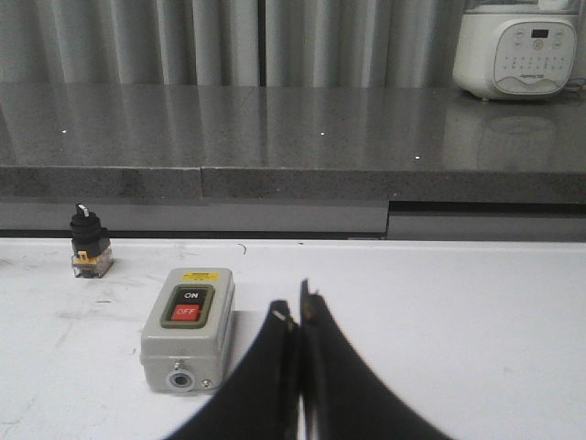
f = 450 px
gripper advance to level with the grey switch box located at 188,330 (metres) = 0.174
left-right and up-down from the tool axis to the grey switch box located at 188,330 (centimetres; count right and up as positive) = (-7.7, -12.3)
